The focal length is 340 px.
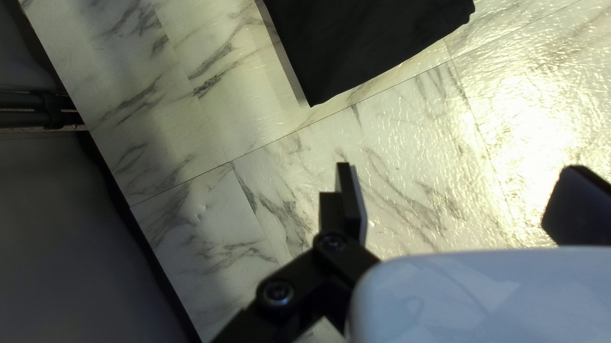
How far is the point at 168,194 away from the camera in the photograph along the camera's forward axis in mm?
471

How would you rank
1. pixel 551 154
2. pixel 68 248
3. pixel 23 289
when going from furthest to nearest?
1. pixel 551 154
2. pixel 68 248
3. pixel 23 289

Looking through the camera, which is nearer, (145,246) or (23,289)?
(23,289)

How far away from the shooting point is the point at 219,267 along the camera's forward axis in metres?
0.482

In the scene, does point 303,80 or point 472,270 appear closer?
point 472,270

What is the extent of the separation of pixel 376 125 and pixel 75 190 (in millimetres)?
388

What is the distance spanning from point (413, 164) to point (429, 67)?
12.0cm

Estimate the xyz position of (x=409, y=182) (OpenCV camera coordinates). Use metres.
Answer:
(0.131, 0.002, 0.449)

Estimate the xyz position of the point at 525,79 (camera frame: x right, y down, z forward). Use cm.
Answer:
(26.2, -12.2, 42.0)

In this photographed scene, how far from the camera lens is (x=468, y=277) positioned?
0.076 meters

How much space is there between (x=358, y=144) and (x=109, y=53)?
339 millimetres

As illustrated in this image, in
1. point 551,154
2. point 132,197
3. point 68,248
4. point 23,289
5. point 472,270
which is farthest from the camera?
point 132,197

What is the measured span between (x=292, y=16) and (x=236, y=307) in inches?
15.21

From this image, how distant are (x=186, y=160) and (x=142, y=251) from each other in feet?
0.483

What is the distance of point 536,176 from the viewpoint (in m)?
0.437

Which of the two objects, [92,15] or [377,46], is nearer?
[377,46]

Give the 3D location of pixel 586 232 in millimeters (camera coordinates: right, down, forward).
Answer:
(100, 18, 125)

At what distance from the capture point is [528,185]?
17.31 inches

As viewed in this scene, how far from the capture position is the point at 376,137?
0.443 m

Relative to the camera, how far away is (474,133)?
434 mm

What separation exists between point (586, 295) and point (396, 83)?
390 millimetres

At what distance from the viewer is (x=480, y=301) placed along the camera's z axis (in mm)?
71

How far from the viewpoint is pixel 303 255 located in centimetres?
11.0
